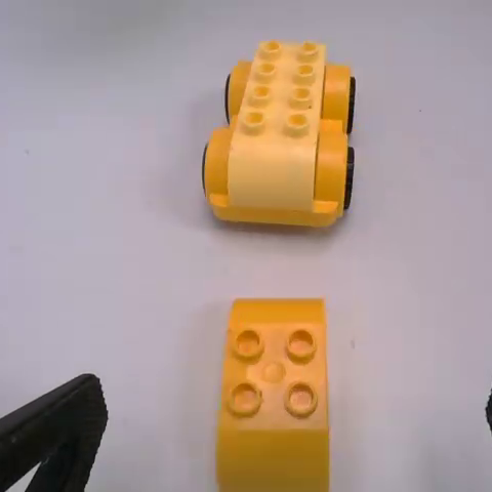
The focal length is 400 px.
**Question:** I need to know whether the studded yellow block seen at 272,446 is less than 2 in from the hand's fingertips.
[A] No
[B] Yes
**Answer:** B

